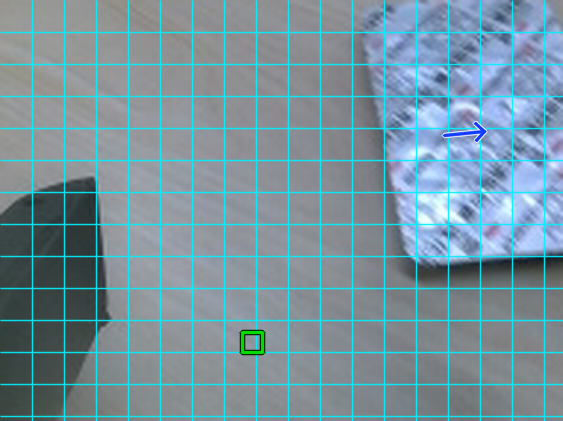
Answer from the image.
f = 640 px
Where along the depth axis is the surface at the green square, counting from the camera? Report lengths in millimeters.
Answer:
150mm
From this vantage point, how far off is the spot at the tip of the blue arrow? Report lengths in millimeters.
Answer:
164mm
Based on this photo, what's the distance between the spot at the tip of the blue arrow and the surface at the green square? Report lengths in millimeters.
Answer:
79mm
